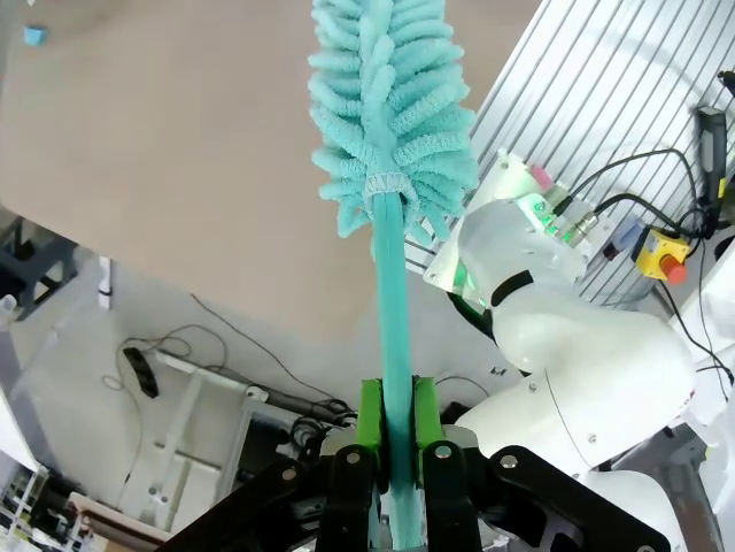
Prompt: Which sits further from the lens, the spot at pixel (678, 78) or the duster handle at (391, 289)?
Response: the spot at pixel (678, 78)

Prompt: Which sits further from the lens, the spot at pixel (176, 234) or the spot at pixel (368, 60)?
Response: the spot at pixel (176, 234)

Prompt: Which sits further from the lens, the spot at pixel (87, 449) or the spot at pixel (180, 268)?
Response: the spot at pixel (87, 449)

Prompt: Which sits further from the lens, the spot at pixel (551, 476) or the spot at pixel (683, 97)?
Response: the spot at pixel (683, 97)

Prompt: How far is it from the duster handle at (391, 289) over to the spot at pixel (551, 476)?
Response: approx. 0.08 m

